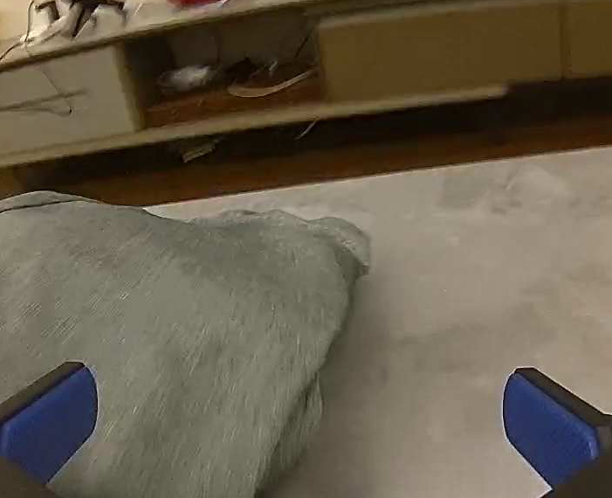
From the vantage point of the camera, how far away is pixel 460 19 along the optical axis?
54.26 inches

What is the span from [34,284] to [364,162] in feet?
4.571

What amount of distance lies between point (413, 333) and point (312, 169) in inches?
50.19

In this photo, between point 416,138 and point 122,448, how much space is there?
1523 millimetres

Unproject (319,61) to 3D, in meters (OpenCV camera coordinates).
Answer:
(0.033, -0.437, 1.469)

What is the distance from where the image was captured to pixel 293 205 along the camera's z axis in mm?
496

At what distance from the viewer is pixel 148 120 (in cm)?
161.3

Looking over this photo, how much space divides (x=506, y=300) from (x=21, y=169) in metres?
1.820

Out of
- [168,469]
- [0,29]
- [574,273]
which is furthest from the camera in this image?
[0,29]

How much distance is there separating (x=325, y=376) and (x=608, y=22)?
4.443 ft

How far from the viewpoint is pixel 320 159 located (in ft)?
5.407

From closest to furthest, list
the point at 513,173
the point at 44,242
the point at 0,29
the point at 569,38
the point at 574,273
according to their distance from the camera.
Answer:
the point at 44,242, the point at 574,273, the point at 513,173, the point at 569,38, the point at 0,29

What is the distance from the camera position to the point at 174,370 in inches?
8.66

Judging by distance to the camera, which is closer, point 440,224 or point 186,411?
point 186,411

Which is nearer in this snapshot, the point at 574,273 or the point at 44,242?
the point at 44,242

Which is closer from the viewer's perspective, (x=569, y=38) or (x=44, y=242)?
(x=44, y=242)

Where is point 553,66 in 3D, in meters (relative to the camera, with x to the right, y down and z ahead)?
(0.586, -0.427, 1.412)

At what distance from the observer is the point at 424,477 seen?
275 mm

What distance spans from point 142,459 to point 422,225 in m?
0.295

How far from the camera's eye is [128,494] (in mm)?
188

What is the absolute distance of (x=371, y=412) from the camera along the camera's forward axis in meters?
0.315

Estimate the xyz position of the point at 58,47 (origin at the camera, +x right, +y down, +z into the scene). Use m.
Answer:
(-0.633, -0.509, 1.509)

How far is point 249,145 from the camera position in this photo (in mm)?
1808
